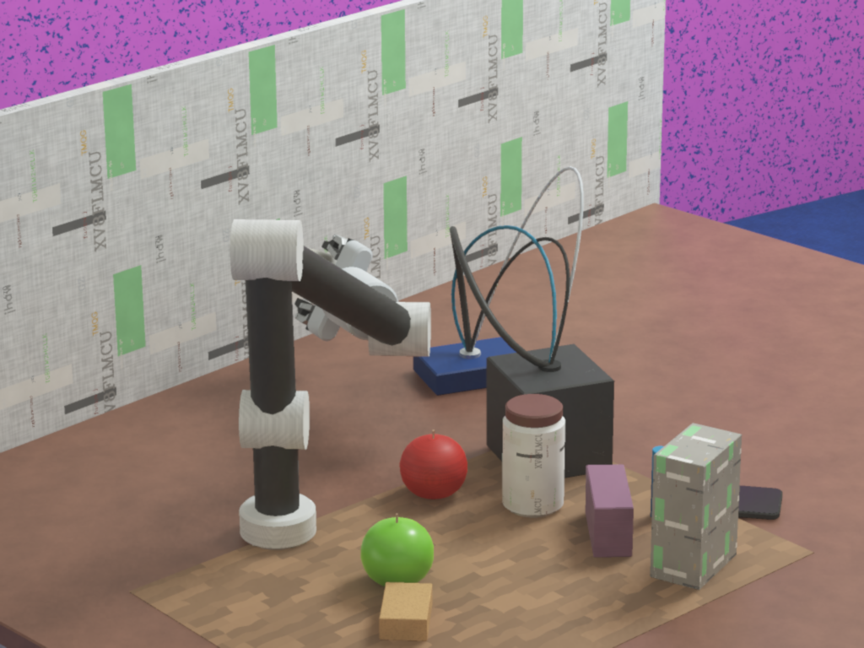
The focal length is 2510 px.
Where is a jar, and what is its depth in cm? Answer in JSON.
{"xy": [533, 456], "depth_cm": 284.0}
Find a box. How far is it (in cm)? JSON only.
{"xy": [406, 612], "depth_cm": 261.8}
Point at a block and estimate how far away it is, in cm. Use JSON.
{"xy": [609, 510], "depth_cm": 276.2}
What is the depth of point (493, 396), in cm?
300.6
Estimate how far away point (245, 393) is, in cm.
277.5
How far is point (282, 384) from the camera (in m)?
2.743
